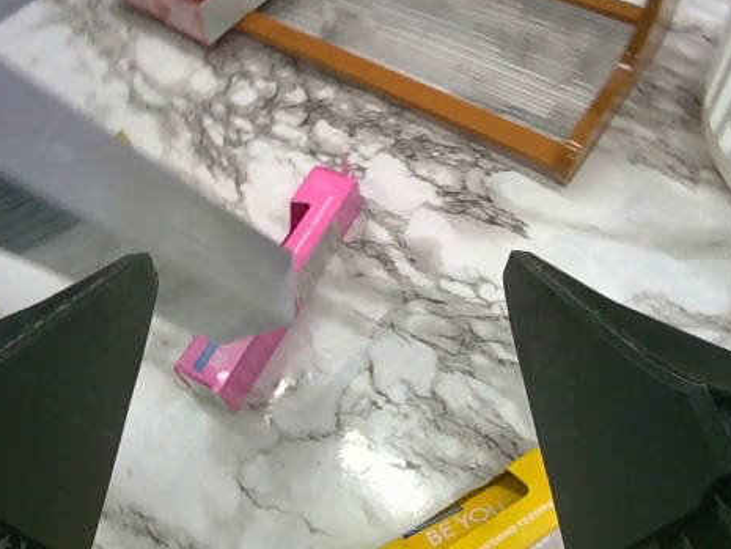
Input: If the long silver-grey toothpaste carton near (62, 195) must leave the photo by the nearest side, which way does it travel, right or left?
Output: left
Input: In a list sorted by increasing x-coordinate, would an object exactly at the image centre come after or before the long silver-grey toothpaste carton near (62, 195)?
Output: after
